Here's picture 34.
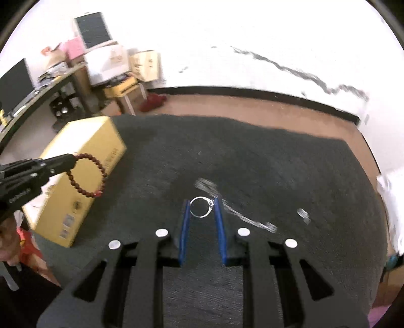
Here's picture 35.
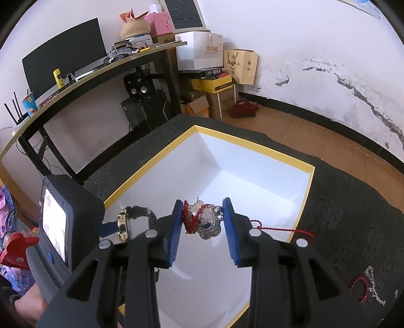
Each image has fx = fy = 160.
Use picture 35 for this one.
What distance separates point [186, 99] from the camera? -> 1289 millimeters.
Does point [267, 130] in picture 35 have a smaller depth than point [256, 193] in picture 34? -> No.
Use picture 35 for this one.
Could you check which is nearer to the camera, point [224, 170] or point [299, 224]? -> Point [299, 224].
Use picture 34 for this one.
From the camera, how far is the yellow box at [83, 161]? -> 255 millimeters.
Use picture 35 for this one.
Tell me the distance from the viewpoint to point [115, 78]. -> 979 millimeters.
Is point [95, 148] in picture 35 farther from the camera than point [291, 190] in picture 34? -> Yes.
